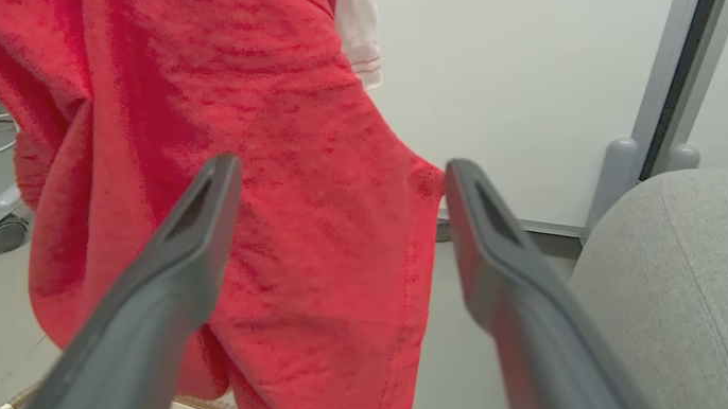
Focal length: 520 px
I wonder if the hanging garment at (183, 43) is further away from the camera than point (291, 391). No.
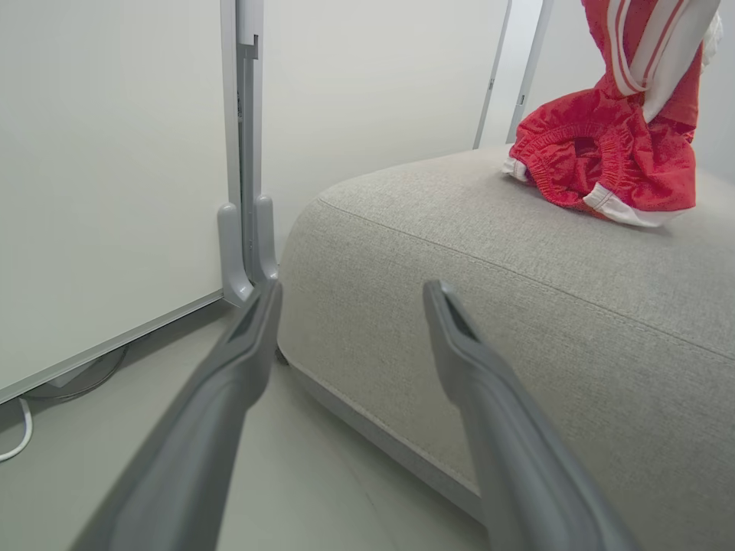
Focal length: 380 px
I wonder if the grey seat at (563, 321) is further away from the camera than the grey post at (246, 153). No.
